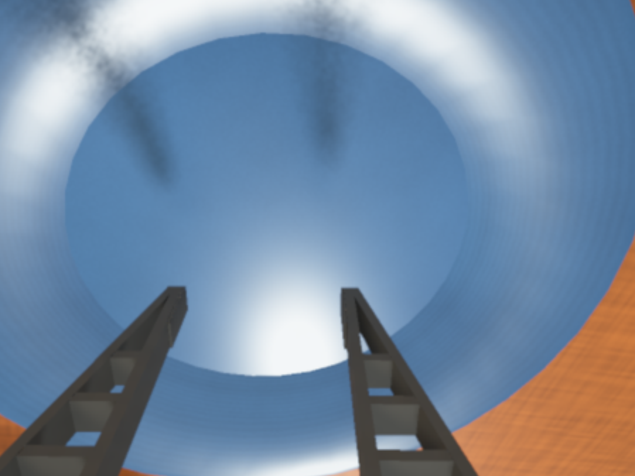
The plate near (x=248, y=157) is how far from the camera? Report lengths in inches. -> 5 in.
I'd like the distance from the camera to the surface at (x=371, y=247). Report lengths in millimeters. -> 143 mm.
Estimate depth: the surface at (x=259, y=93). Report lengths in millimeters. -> 117 mm.
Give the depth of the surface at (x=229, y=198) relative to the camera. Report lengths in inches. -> 5 in.
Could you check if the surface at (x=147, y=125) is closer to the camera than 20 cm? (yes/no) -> Yes.
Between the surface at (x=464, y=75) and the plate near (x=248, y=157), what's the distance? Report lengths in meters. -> 0.05 m.
